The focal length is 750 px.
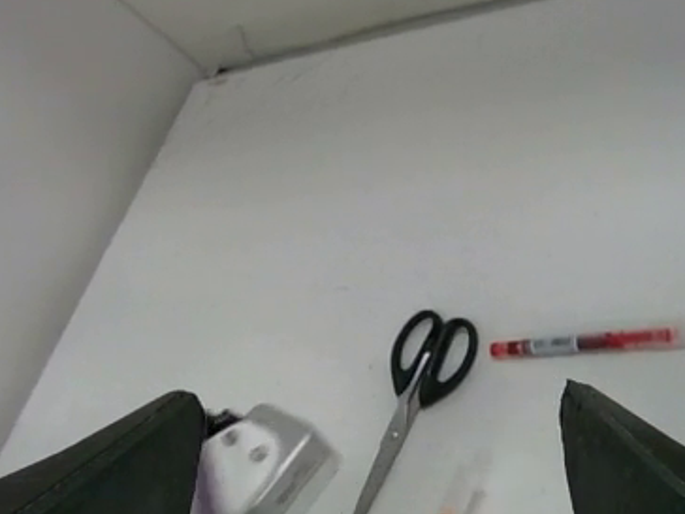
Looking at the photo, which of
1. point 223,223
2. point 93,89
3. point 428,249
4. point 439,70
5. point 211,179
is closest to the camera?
point 428,249

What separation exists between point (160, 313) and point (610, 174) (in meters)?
0.440

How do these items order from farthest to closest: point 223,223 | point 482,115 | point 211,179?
point 211,179 → point 223,223 → point 482,115

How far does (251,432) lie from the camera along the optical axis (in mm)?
288

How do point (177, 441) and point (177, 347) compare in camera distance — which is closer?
point (177, 441)

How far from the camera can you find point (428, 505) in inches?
16.88

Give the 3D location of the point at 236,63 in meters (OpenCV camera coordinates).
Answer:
(-0.129, -0.237, 0.948)

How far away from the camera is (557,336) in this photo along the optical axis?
43.3 centimetres

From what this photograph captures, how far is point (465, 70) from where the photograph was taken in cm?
62.5

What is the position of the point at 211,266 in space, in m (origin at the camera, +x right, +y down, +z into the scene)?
(-0.121, 0.010, 0.710)

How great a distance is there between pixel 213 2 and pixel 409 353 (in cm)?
53.0

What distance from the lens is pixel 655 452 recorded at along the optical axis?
0.323 feet

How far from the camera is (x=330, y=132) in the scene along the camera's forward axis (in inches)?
27.72

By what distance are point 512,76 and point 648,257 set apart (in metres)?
0.220

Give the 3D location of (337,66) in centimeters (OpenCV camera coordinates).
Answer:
(-0.3, -18.8, 75.9)

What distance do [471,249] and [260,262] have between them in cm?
21.9

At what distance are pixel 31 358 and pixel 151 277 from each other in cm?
19.1

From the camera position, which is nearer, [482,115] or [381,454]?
[381,454]

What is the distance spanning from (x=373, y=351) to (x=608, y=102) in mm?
237

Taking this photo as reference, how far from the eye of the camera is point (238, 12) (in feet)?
2.793

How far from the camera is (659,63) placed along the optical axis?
1.627 feet

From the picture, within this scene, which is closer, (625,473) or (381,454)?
(625,473)

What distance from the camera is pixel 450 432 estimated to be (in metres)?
0.446
